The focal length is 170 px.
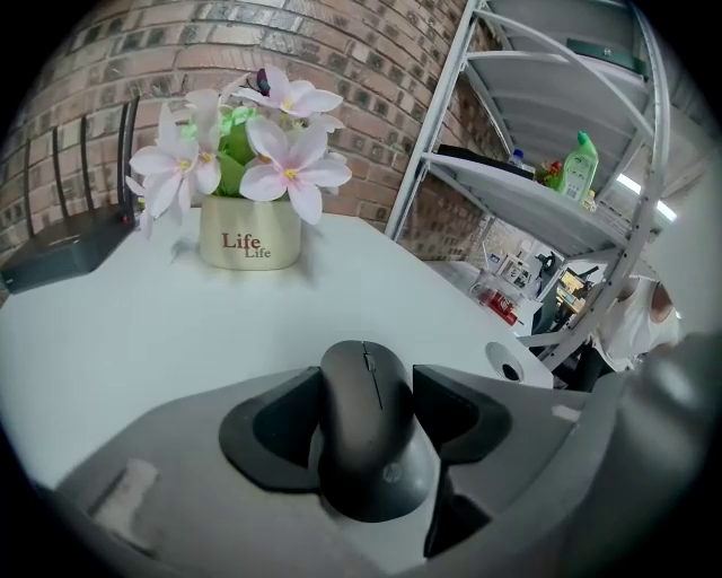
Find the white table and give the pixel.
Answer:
[135, 339]

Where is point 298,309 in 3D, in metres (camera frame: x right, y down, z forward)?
(-0.061, 0.024, 0.153)

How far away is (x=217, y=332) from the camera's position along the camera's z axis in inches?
4.15

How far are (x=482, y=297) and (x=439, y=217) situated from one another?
428 millimetres

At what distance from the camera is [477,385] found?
56 mm

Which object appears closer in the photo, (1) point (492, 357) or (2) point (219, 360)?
(2) point (219, 360)

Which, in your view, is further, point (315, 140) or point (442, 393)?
point (315, 140)

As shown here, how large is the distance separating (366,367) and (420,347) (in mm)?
86

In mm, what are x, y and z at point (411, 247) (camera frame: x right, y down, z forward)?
(225, -174, 781)

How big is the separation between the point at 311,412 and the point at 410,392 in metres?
0.057

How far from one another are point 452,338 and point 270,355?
18.8cm

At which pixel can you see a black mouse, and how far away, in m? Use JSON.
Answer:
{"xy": [367, 423], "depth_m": 0.067}

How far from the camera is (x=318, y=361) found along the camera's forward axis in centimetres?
11.8

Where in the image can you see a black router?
[56,254]

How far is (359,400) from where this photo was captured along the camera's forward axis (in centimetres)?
7.6

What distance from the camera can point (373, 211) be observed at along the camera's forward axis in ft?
1.829

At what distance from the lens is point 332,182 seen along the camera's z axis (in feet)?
0.346

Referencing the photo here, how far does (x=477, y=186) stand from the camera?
533 mm

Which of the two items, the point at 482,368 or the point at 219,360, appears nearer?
the point at 219,360

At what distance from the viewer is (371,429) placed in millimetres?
66
